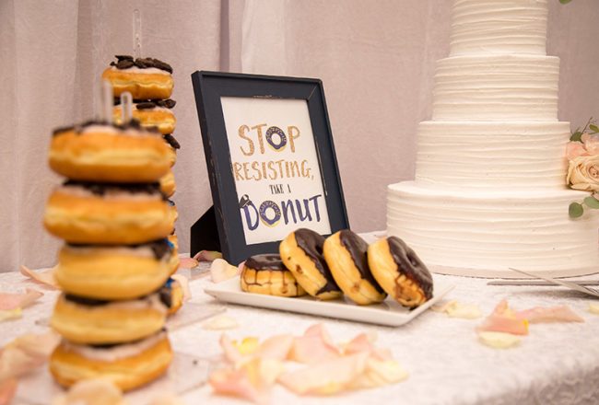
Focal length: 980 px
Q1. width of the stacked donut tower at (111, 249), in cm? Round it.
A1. 8 cm

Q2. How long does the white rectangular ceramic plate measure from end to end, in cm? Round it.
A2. 25 cm

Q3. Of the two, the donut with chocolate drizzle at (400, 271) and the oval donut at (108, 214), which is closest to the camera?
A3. The oval donut

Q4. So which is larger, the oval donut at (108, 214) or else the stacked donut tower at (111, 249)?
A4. The stacked donut tower

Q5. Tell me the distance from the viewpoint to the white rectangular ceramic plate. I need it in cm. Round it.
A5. 96 cm

